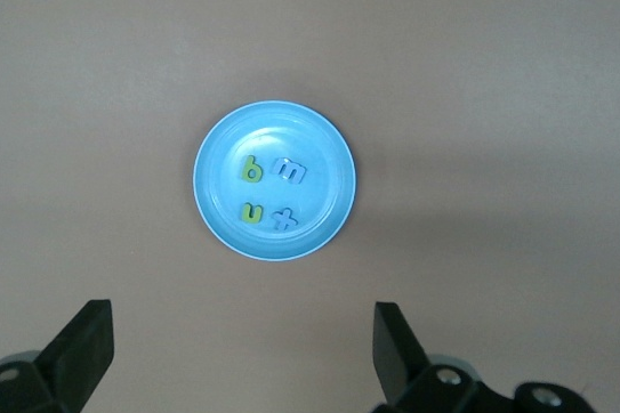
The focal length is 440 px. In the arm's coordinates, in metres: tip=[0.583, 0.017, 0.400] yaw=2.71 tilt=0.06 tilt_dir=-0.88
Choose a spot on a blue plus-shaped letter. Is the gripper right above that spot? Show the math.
Blue plus-shaped letter: at (286, 223)
Where the gripper would land: (280, 188)
Gap right in the image ≈ 0.007 m
Gap up in the image ≈ -0.044 m
Image right, in the arm's axes = (cos(yaw), sin(yaw)) = (cos(2.71), sin(2.71)) = (-0.908, 0.418)
Image up, in the arm's axes = (-sin(yaw), cos(yaw)) = (-0.418, -0.908)
Move = gap right × image right + gap up × image up = 0.007 × (-0.908, 0.418) + (-0.044) × (-0.418, -0.908) = (0.012, 0.043) m
New position = tip + move = (0.583, 0.017) + (0.012, 0.043) = (0.595, 0.060) m
Distance to move = √(0.012² + 0.043²) = 0.045 m
Lined up (within 0.02 m)? 0.045 ≥ 0.02, so no
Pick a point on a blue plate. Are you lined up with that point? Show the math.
Blue plate: at (273, 169)
Where the gripper would land: (280, 188)
Gap right in the image ≈ -0.008 m
Gap up in the image ≈ 0.025 m
Image right, in the arm's axes = (cos(yaw), sin(yaw)) = (cos(2.71), sin(2.71)) = (-0.908, 0.418)
Image up, in the arm's axes = (-sin(yaw), cos(yaw)) = (-0.418, -0.908)
Move = gap right × image right + gap up × image up = -0.008 × (-0.908, 0.418) + 0.025 × (-0.418, -0.908) = (-0.003, -0.026) m
New position = tip + move = (0.583, 0.017) + (-0.003, -0.026) = (0.580, -0.009) m
Distance to move = √((-0.003)² + (-0.026)²) = 0.026 m
Lined up (within 0.02 m)? 0.026 ≥ 0.02, so no
